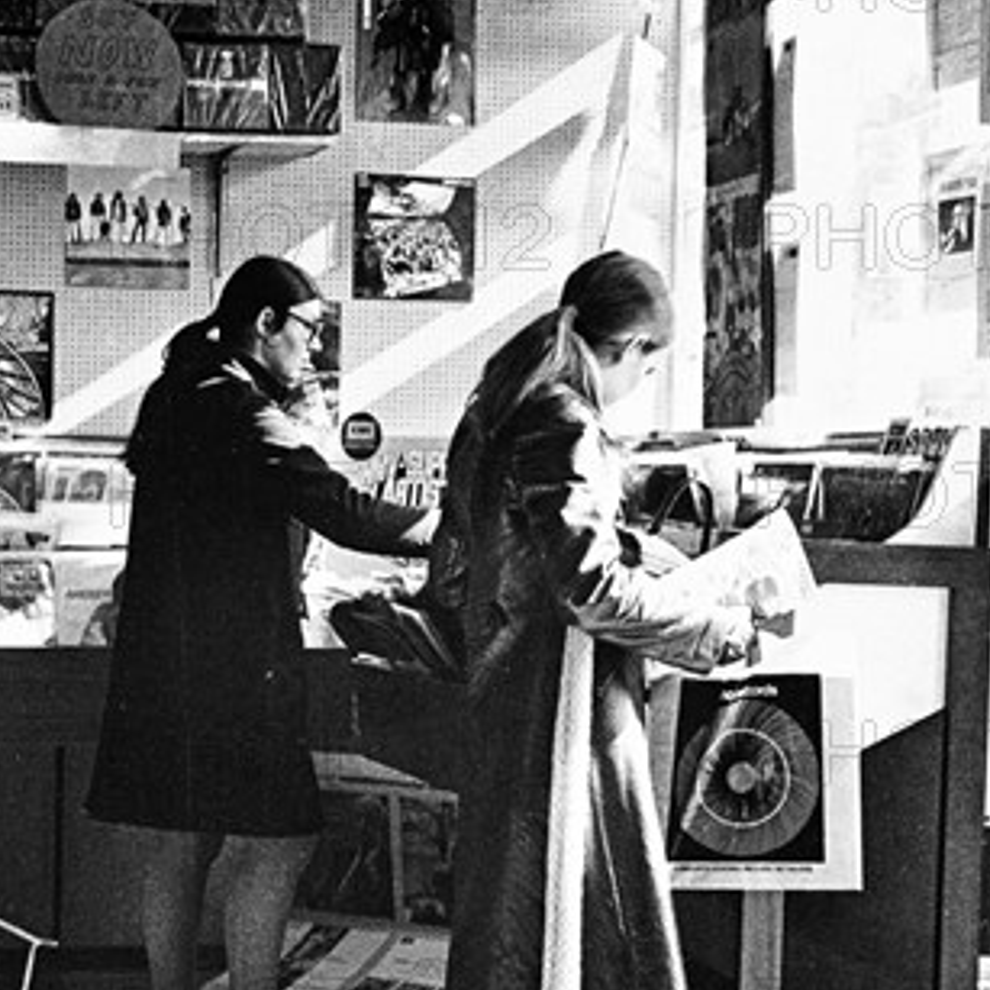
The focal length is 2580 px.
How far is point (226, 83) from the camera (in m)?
5.77
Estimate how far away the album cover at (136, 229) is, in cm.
578.1
